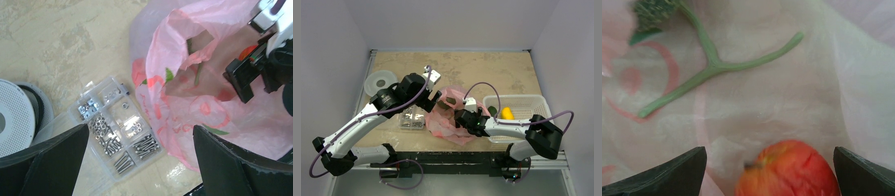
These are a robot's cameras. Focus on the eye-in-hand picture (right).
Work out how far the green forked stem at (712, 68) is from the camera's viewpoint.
171 mm
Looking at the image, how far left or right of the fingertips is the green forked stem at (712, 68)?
left 46 mm
